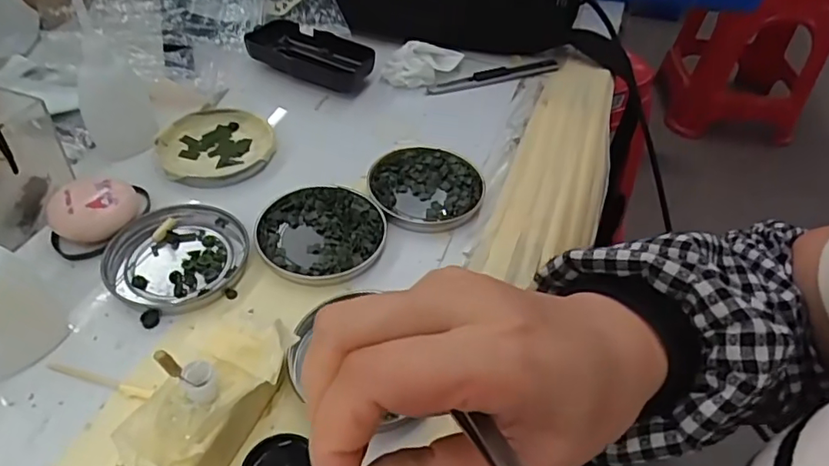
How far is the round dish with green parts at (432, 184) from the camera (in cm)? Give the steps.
Opposite edges: (367, 189), (485, 189)
Actual size ≈ 8.0 cm
Size in the image = 485 − 367 = 118 px
Focal length ≈ 570 px
Distance from the camera = focal length × actual size / size in the image = 570 × 8.0 / 118 = 38.6 cm
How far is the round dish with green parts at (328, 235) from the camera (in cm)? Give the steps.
Opposite edges: (253, 233), (387, 233)
Actual size ≈ 8.3 cm
Size in the image = 387 − 253 = 134 px
Distance from the camera = focal length × actual size / size in the image = 570 × 8.3 / 134 = 35.3 cm
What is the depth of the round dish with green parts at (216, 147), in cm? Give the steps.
Opposite edges: (155, 147), (276, 147)
Actual size ≈ 8.7 cm
Size in the image = 276 − 155 = 121 px
Distance from the camera = focal length × actual size / size in the image = 570 × 8.7 / 121 = 41.0 cm
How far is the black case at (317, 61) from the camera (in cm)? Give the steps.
Opposite edges: (247, 33), (369, 74)
Actual size ≈ 11.1 cm
Size in the image = √((369 − 247)² + (74 − 33)²) = 129 px
Distance from the camera = focal length × actual size / size in the image = 570 × 11.1 / 129 = 49.0 cm
